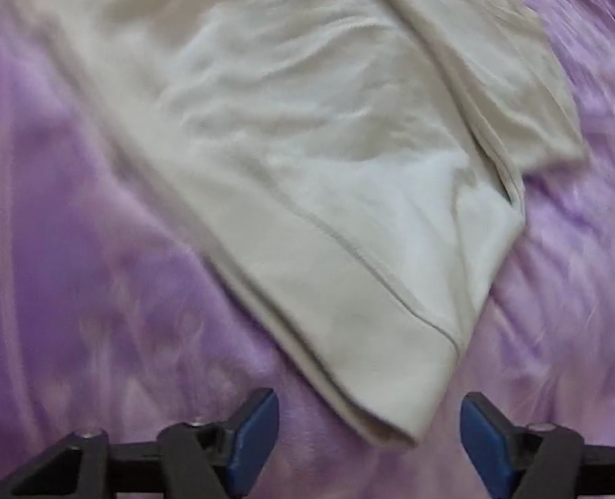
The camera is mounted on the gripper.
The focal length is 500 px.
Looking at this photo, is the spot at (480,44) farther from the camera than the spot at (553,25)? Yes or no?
No
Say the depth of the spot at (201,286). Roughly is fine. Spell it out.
Seventeen centimetres
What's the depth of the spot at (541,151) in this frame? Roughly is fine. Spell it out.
Forty-six centimetres
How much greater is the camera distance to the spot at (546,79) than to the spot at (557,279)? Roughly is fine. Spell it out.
Seventeen centimetres
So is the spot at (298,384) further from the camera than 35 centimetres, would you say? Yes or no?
No
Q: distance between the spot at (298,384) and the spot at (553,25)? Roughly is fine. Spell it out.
Sixty-five centimetres
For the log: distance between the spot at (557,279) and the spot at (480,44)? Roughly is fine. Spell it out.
Twenty-seven centimetres
